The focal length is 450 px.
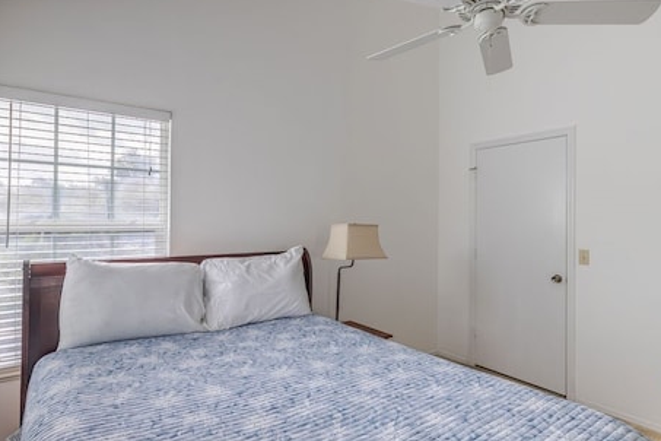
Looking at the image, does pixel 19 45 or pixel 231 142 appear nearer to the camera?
pixel 19 45

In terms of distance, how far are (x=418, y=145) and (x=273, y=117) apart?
1.46 metres

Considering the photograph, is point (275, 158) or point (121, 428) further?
point (275, 158)

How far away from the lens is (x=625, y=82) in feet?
9.63

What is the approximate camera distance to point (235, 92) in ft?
10.3

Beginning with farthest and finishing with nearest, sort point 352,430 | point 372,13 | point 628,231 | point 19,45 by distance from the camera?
point 372,13 → point 628,231 → point 19,45 → point 352,430

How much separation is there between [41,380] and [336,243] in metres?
1.82

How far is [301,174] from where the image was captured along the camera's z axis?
3.44 meters

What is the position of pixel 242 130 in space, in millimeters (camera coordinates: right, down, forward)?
(-607, -626, 3157)

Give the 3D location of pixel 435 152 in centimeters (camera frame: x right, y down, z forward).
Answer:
(100, -64, 423)

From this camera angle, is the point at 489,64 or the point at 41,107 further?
the point at 41,107

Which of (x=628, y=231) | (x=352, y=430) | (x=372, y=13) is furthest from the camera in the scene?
(x=372, y=13)

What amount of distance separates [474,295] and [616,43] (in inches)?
87.0

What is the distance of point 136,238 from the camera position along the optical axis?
9.13 feet

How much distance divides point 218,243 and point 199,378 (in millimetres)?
1374

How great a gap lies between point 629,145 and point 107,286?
3.28 meters

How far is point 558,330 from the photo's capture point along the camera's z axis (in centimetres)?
332

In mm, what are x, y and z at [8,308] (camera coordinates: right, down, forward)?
(-1672, 459, 2392)

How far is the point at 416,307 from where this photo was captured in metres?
4.11

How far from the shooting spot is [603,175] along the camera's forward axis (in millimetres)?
3047

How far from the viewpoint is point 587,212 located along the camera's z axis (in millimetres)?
3136

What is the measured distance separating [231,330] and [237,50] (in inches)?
74.9

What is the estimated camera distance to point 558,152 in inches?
130
